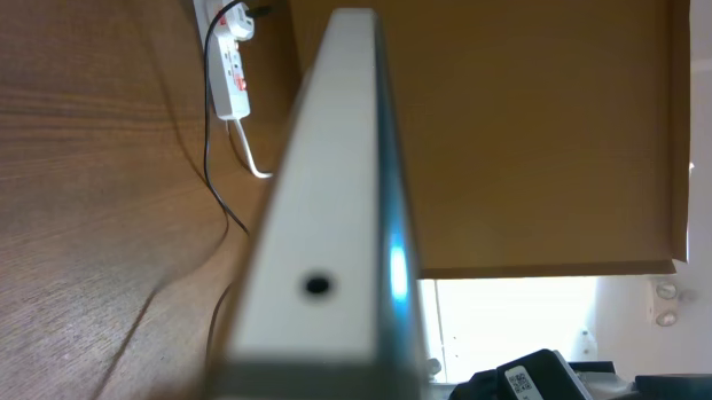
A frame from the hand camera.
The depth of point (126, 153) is 351 millimetres.
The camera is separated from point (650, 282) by 2366 millimetres.
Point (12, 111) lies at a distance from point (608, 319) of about 3108 millimetres.
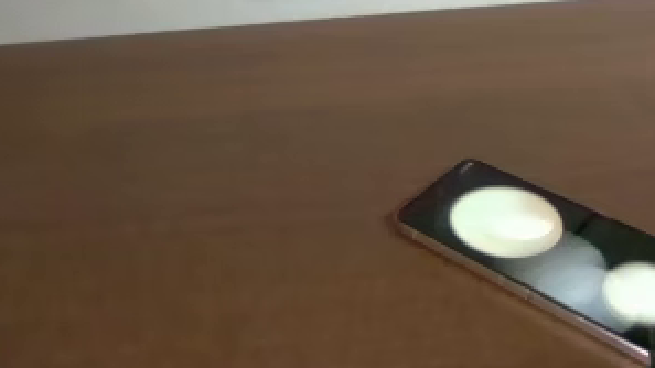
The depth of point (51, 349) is 334 millimetres.
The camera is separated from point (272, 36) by 593 millimetres.
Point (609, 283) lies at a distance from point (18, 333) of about 275 millimetres.
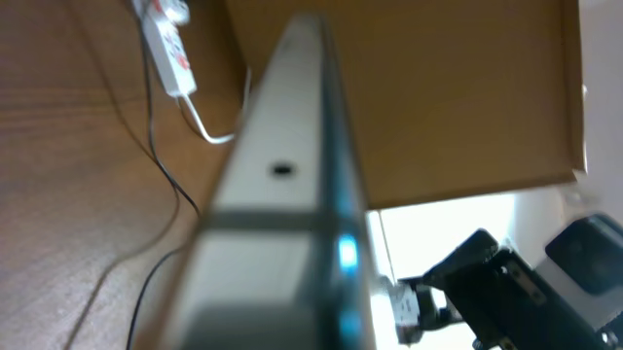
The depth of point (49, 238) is 279 millimetres.
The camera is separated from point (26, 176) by 272 millimetres.
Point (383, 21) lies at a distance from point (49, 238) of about 768 millimetres.
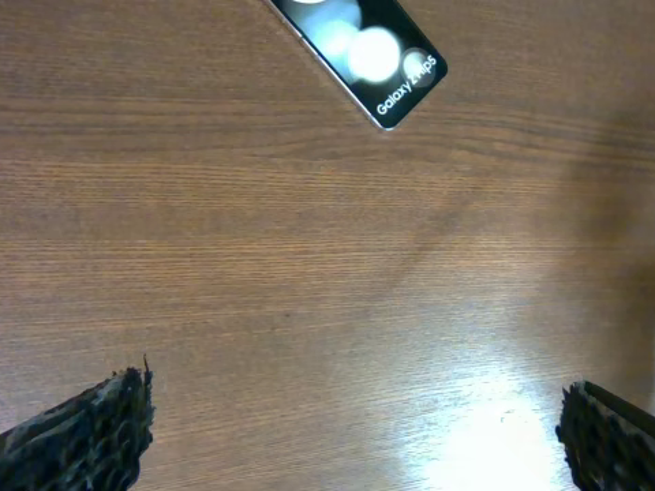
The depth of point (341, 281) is 297 millimetres.
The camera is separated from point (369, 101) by 296 millimetres.
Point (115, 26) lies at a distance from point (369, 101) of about 156 millimetres.
